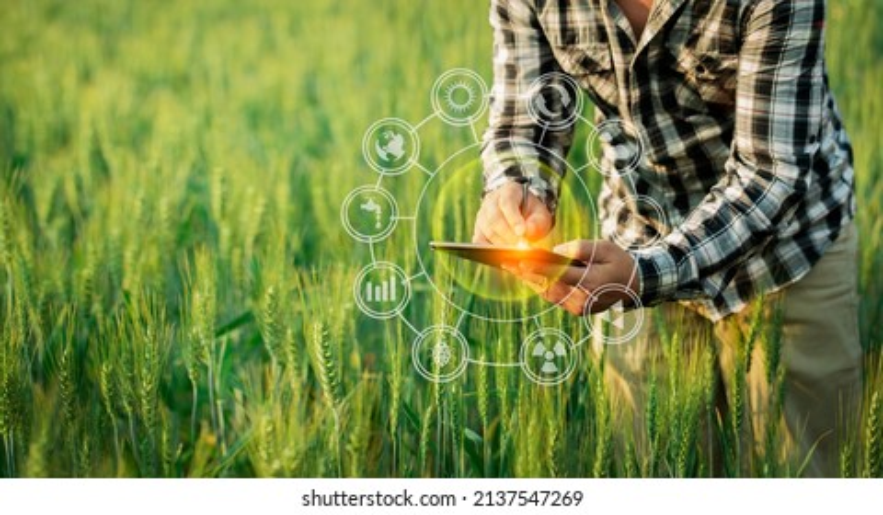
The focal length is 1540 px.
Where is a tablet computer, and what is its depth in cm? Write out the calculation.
Position in the image: (503, 254)
Opposite edges: (429, 245), (585, 263)
Size in the image = √((585 − 429)² + (263 − 245)²) = 157 px
Physical size ≈ 22.1 cm
Depth = focal length × physical size / size in the image = 1540 × 22.1 / 157 = 216.8 cm
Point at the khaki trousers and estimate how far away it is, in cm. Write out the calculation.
Position in the image: (753, 374)
Opposite edges: (611, 401), (860, 348)
Size in the image = √((860 − 611)² + (401 − 348)²) = 255 px
Physical size ≈ 39.5 cm
Depth = focal length × physical size / size in the image = 1540 × 39.5 / 255 = 238.5 cm
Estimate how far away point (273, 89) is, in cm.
302.5
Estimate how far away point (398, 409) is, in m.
2.275
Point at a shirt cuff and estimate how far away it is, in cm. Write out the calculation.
Position in the image: (655, 274)
Opposite edges: (652, 247), (659, 302)
Size in the image = √((659 − 652)² + (302 − 247)²) = 55 px
Physical size ≈ 7.7 cm
Depth = focal length × physical size / size in the image = 1540 × 7.7 / 55 = 215.6 cm
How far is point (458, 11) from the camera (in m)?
2.849
